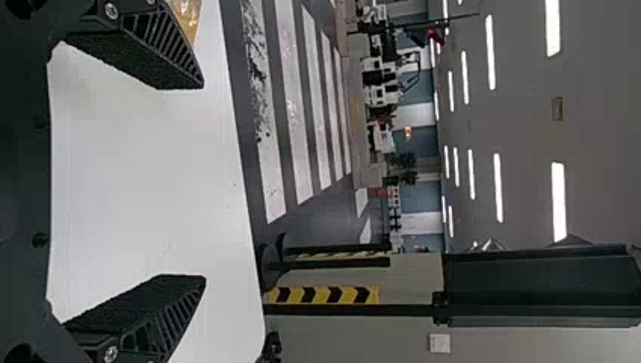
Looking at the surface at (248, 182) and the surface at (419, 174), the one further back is the surface at (419, 174).
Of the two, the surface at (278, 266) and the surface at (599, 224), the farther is the surface at (599, 224).
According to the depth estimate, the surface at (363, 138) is 721cm from the camera.
